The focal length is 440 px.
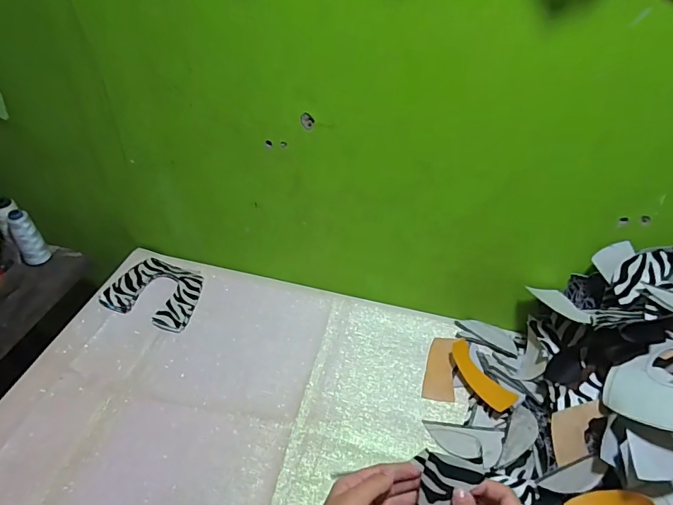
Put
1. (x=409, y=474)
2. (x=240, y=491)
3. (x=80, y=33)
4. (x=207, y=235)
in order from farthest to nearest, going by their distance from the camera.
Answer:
(x=207, y=235) → (x=80, y=33) → (x=240, y=491) → (x=409, y=474)

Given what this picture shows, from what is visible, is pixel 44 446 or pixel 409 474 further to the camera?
pixel 44 446

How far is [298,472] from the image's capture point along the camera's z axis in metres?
0.59

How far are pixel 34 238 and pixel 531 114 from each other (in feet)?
2.90

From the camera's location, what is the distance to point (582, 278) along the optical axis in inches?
26.70

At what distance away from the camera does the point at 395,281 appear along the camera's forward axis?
783mm

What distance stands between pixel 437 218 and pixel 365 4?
31.4 centimetres

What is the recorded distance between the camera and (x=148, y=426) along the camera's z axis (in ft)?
2.09

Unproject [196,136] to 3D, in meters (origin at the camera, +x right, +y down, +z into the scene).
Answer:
(-0.223, -0.184, 0.695)

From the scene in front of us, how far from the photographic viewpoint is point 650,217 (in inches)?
23.25

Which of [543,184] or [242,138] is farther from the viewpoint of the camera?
[242,138]

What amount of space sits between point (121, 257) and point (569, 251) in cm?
81.6

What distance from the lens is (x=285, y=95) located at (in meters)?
0.62

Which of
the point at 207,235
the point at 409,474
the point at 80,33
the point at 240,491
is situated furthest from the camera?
the point at 207,235

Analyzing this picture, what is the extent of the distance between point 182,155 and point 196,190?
0.228ft

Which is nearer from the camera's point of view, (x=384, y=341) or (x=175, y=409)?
(x=175, y=409)

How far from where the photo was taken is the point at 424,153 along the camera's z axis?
62.4cm

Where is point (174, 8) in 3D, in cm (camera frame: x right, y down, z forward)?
(-21.4, -32.1, 57.6)

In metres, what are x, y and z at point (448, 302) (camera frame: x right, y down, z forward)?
(0.200, 0.089, 0.782)

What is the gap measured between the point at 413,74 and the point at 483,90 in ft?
0.30

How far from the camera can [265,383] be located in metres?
0.69

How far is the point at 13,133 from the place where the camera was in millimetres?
808

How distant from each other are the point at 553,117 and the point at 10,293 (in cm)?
94.3
